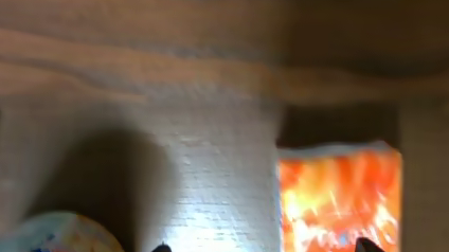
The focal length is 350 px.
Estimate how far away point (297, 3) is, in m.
0.15
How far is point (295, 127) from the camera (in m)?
0.16
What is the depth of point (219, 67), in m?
0.16
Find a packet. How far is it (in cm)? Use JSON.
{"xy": [339, 179], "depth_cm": 13.5}
